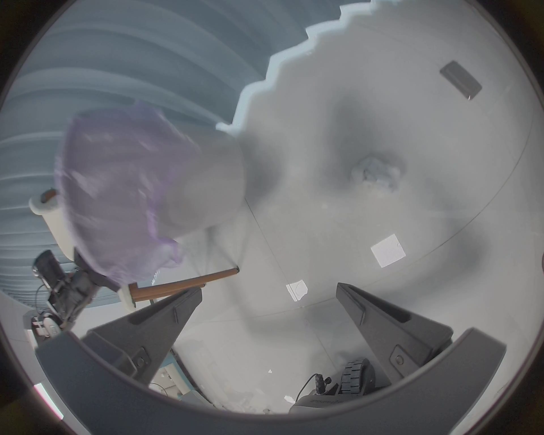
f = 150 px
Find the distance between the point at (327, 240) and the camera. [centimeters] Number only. 37.8
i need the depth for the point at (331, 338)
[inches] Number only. 14.1
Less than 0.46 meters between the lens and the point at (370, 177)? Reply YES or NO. YES.
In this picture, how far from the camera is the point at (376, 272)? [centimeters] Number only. 30.0
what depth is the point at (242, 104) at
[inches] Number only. 20.9
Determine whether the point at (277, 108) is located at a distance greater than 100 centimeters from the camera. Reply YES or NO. NO.
